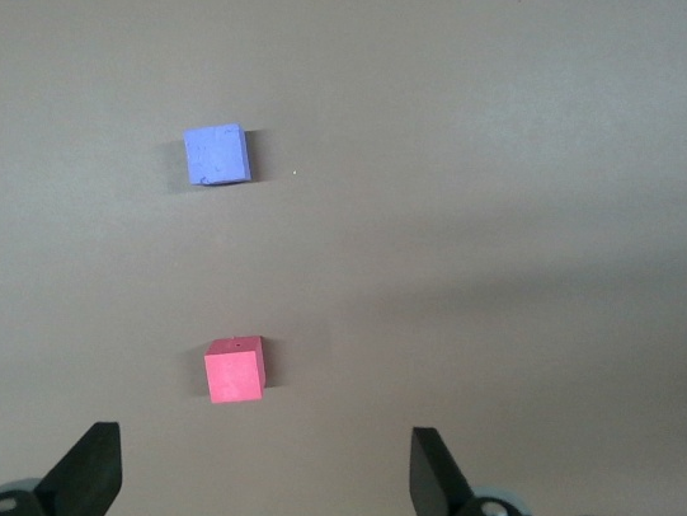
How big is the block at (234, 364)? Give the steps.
Real size ~ 7.4 cm
Edge pixels: (231, 339), (239, 401)
Apparent size = sqrt((239 - 231)**2 + (401 - 339)**2) = 63 px
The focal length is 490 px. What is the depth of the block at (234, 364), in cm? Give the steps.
Depth = focal length * real size / apparent size = 490 * 7.4 / 63 = 57.6 cm
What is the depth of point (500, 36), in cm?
56.2
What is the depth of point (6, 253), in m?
0.61
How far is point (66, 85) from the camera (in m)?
0.58
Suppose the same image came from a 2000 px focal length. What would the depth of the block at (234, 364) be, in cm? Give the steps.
Depth = focal length * real size / apparent size = 2000 * 7.4 / 63 = 234.9 cm
